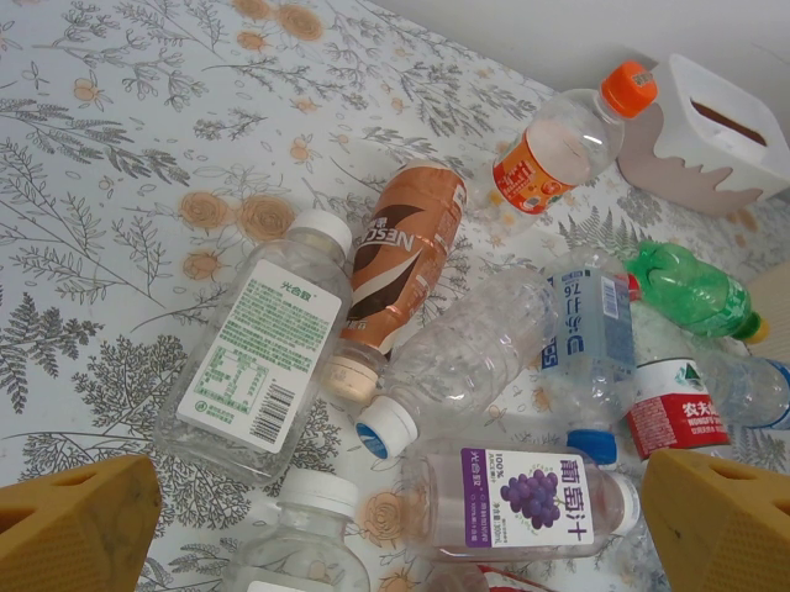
> Would shifting the brown bottle at x=407, y=241 to the right, in the camera's view, reduce its clearance from the white-labelled bottle at x=235, y=413?
no
> A vertical line sweeps across the photo from left to right. Which does it reach last, the white-labelled bottle at x=235, y=413 or the brown bottle at x=407, y=241?
the brown bottle
